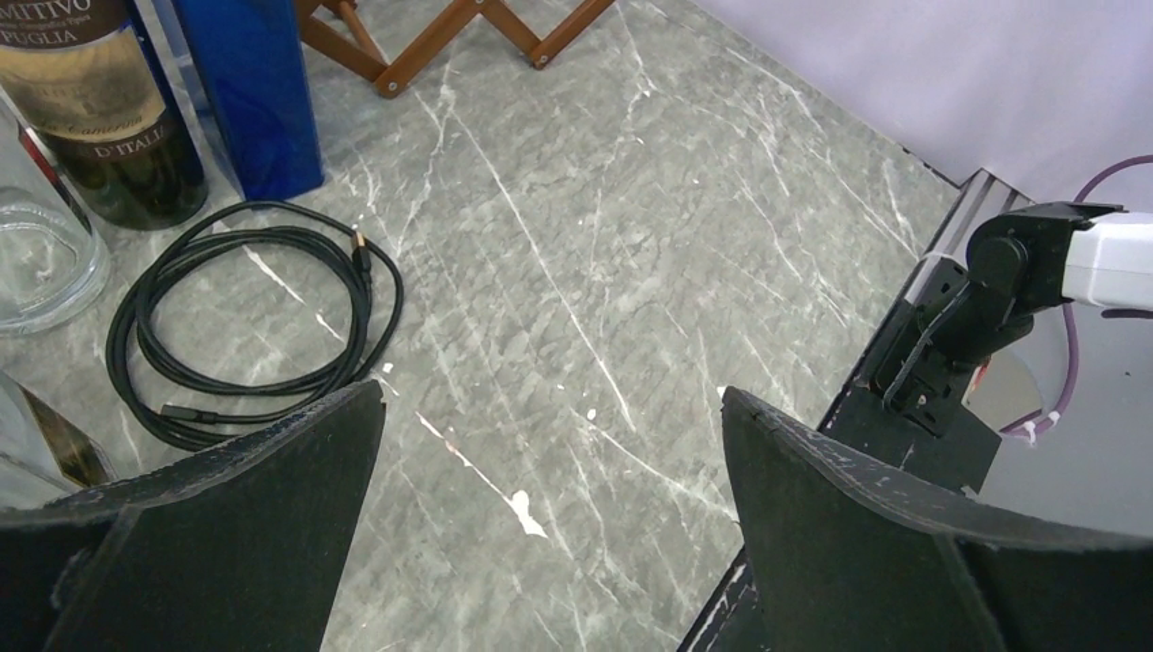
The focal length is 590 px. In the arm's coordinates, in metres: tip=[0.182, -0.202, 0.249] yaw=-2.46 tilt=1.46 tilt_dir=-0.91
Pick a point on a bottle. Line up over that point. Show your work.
Bottle: at (82, 75)
Where the gripper would land: (470, 571)
Gap right in the image ≈ -0.231 m
Gap up in the image ≈ 0.201 m
Image right, in the arm's axes = (cos(yaw), sin(yaw)) = (cos(-2.46), sin(-2.46)) = (-0.777, -0.630)
Image up, in the arm's axes = (-sin(yaw), cos(yaw)) = (0.630, -0.777)
Move = gap right × image right + gap up × image up = -0.231 × (-0.777, -0.630) + 0.201 × (0.630, -0.777) = (0.306, -0.011) m
New position = tip + move = (0.182, -0.202) + (0.306, -0.011) = (0.488, -0.213) m
Length of the move = √(0.306² + (-0.011)²) = 0.306 m
Lined up already (within 0.02 m)? 0.306 ≥ 0.02, so no
